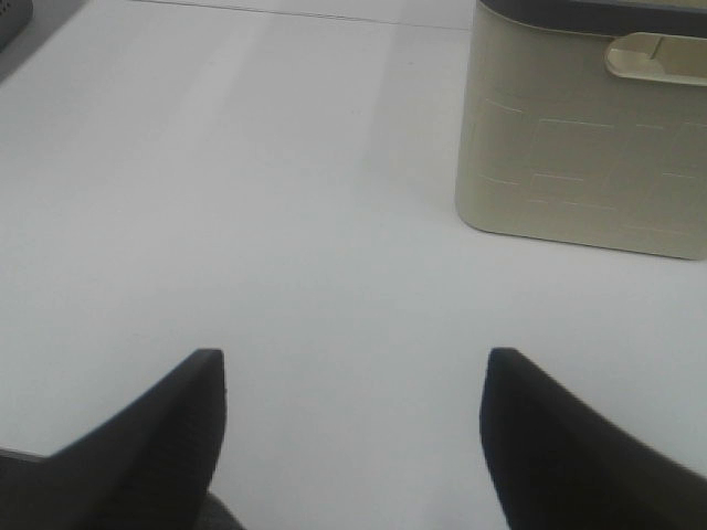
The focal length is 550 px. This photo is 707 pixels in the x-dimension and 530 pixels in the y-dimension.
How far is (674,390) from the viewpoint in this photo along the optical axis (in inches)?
15.19

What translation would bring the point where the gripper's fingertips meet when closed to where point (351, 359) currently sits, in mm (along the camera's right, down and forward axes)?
(-2, 51, 277)

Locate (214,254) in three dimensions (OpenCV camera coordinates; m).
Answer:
(-0.115, 0.007, 0.457)

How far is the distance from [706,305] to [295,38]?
1.679 feet

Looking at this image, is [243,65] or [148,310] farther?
[243,65]

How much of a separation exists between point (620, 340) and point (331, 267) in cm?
22.4

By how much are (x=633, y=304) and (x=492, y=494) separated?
19.2cm

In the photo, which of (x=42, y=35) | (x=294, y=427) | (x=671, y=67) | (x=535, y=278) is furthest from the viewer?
(x=42, y=35)

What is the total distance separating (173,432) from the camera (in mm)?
88

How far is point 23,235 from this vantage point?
18.41 inches

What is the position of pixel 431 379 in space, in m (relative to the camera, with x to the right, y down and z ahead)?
(0.055, 0.094, 0.389)

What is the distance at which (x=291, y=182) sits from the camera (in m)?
0.511

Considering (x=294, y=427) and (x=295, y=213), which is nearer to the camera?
(x=294, y=427)

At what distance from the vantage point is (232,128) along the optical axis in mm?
560

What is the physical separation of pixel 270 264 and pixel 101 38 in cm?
40.8

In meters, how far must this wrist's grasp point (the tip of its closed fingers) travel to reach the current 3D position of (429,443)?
0.264

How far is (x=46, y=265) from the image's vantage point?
44.8cm

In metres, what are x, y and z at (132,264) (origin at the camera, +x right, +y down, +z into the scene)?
(-0.179, 0.015, 0.449)

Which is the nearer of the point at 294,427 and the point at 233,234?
the point at 294,427

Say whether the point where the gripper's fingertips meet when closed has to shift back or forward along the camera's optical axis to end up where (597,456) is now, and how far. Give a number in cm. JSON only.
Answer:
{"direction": "back", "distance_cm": 4.3}

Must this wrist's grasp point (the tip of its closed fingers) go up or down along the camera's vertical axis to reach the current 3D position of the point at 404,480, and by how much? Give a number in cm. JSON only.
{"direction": "down", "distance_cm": 11.5}

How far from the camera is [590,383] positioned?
0.389 metres

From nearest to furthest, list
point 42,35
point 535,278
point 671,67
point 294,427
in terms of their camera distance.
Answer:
point 294,427 → point 535,278 → point 671,67 → point 42,35

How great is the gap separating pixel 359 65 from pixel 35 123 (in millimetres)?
345

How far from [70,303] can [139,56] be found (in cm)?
33.8

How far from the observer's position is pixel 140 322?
0.414 metres

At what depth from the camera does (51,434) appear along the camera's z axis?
36.2 centimetres
